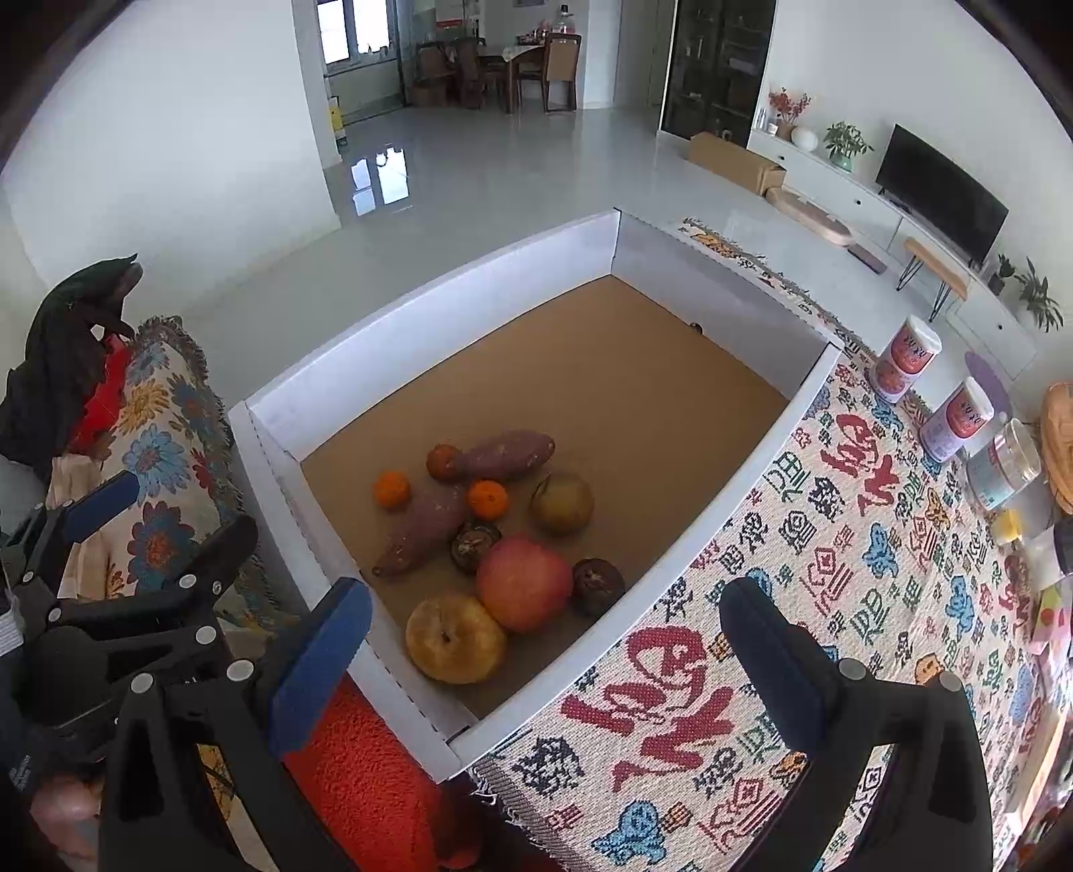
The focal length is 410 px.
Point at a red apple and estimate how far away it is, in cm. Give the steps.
Position in the image: (523, 582)
Endpoints: (490, 550), (555, 615)
Size in the image = √((555 - 490)² + (615 - 550)²) = 92 px
Physical size ≈ 5.9 cm
Distance = focal length · physical size / size in the image = 410 · 5.9 / 92 = 26.3 cm
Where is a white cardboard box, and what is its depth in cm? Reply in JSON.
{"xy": [288, 419], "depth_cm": 31.4}
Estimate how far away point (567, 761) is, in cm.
24.2
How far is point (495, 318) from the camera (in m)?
0.433
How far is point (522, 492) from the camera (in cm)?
34.7
